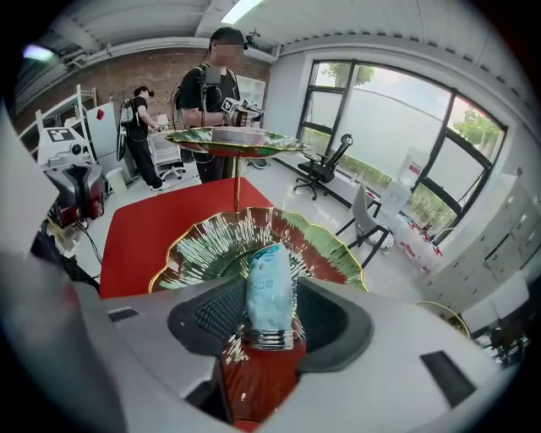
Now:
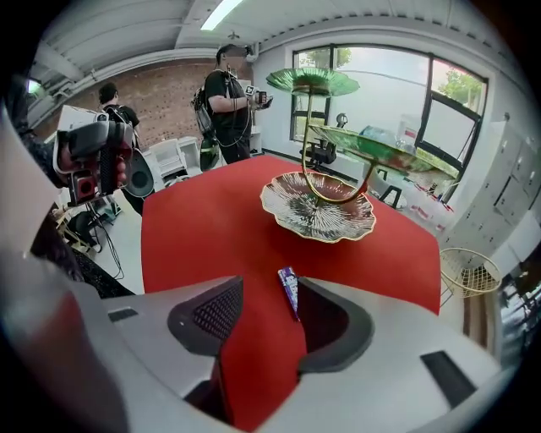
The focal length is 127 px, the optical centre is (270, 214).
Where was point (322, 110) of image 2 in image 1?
[330, 126]
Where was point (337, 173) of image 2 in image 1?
[332, 193]
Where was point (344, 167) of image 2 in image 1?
[340, 189]
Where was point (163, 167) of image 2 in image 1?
[160, 156]
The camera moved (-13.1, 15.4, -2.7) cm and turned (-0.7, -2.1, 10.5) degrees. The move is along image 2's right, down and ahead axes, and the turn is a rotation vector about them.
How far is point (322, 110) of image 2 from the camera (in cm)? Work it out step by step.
Same point in image 1: (330, 126)
Lens distortion: too large to triangulate
Depth: about 215.8 cm
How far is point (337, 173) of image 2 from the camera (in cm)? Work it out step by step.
Same point in image 1: (332, 193)
Lens distortion: too large to triangulate
Depth: about 228.5 cm
